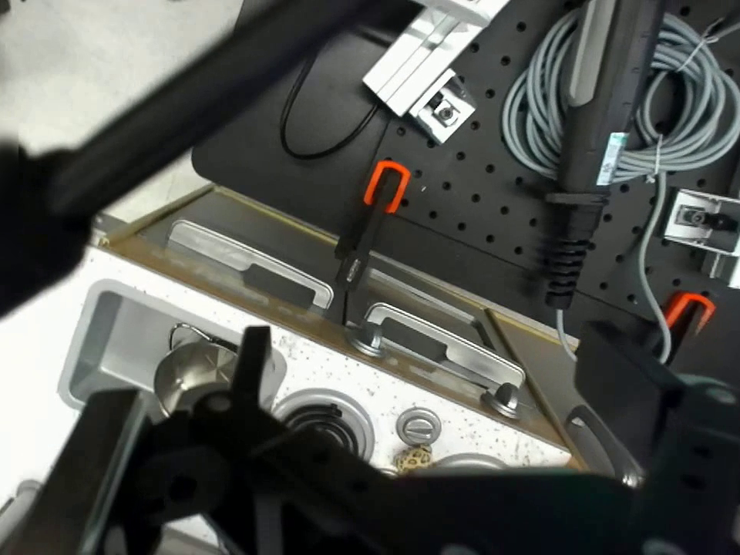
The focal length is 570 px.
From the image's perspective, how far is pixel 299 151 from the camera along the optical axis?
1.712ft

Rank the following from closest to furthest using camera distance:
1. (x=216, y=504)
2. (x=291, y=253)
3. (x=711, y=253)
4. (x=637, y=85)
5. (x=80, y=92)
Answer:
(x=216, y=504) < (x=637, y=85) < (x=711, y=253) < (x=291, y=253) < (x=80, y=92)

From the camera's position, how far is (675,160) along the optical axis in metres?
0.485

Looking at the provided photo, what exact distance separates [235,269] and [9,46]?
86.7 cm

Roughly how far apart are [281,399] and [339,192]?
0.940ft

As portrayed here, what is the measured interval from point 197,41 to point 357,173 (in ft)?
2.704

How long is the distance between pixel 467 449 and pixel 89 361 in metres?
0.492

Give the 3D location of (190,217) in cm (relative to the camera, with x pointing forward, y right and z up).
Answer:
(79.1, -25.6, 8.5)

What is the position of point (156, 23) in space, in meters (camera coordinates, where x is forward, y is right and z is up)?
(1.151, -0.446, 0.530)

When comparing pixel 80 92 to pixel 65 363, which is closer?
pixel 65 363

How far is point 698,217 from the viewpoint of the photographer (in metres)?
0.499

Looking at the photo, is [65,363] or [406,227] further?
[65,363]

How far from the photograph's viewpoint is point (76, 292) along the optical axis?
25.51 inches

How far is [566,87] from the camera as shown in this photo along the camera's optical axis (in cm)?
45.5

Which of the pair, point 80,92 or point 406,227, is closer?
point 406,227

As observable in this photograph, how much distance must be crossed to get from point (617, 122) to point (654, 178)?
0.088 m

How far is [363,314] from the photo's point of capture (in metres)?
0.791

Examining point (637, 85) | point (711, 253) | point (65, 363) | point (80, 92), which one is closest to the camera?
point (637, 85)

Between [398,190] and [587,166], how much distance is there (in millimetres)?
157

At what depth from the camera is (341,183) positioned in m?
0.530

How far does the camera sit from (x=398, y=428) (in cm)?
69.1

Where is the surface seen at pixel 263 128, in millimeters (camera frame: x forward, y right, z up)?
(516, -99, 138)

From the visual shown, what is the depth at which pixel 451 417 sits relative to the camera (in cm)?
68.8
